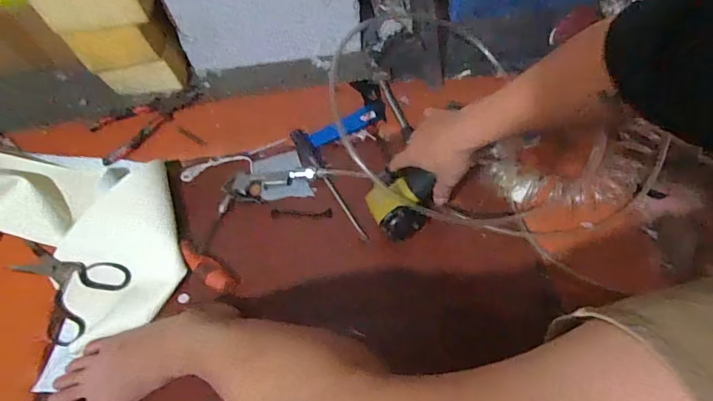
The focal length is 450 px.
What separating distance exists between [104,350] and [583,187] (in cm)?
69.9

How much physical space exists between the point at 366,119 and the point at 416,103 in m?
0.103

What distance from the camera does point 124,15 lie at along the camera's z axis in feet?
2.197

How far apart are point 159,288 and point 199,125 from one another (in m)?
0.299

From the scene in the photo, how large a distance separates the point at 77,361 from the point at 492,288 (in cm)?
56.6

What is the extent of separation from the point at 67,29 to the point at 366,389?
2.264ft

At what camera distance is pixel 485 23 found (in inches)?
35.05

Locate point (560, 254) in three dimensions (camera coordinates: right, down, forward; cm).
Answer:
(29.3, 7.7, 64.6)

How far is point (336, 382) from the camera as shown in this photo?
0.294 m

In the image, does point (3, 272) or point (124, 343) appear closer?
point (124, 343)

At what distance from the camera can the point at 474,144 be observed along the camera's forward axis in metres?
0.498

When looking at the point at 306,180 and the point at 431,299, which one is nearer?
the point at 431,299

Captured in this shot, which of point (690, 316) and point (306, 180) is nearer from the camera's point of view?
point (690, 316)

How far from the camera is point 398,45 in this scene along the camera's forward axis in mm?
847

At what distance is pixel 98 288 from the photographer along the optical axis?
0.648 m

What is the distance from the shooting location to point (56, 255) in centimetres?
67.5

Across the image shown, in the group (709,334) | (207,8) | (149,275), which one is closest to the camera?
(709,334)

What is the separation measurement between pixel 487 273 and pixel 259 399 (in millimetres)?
411

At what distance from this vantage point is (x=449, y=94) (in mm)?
799

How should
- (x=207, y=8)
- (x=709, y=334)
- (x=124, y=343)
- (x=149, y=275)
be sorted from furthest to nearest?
(x=207, y=8) → (x=149, y=275) → (x=124, y=343) → (x=709, y=334)

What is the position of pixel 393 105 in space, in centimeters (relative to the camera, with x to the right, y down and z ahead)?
(6.3, -16.2, 77.0)

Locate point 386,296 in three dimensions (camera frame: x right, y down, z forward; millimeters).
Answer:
(43, 134, 635)

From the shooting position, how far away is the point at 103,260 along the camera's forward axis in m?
0.668
